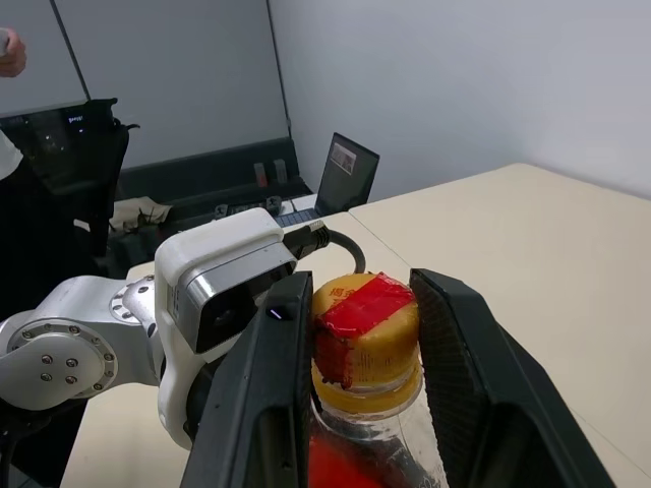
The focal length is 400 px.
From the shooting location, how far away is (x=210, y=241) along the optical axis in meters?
0.140

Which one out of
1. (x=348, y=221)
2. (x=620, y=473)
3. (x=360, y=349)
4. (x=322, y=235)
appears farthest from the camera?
(x=348, y=221)

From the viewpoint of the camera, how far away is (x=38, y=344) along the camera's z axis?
20.9 cm

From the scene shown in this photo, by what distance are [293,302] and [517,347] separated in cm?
4.0

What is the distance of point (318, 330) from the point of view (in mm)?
87

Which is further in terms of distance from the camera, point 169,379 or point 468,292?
point 169,379

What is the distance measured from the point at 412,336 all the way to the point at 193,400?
11.3 cm

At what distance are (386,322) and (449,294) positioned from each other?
16 millimetres

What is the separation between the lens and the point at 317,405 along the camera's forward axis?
0.108 metres

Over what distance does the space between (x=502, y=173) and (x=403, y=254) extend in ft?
1.232

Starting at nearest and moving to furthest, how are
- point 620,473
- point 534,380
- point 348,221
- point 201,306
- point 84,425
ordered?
point 534,380, point 201,306, point 620,473, point 84,425, point 348,221

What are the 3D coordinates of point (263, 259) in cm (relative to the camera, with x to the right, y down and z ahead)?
(-2.0, 0.5, 13.9)

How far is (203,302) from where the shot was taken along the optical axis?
5.03 inches

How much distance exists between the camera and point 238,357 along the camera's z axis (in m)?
0.067

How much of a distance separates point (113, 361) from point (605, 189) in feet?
2.514

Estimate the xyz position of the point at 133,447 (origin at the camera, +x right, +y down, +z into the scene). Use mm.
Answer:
(-161, 172, 337)

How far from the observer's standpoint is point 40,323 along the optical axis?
0.211m

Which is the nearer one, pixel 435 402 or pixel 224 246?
pixel 435 402

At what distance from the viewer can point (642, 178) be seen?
614 millimetres

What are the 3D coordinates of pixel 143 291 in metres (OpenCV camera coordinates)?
(-0.101, 0.025, 0.225)

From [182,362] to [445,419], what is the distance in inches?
4.55

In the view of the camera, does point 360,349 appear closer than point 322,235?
Yes

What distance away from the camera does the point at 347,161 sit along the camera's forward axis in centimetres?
98.0
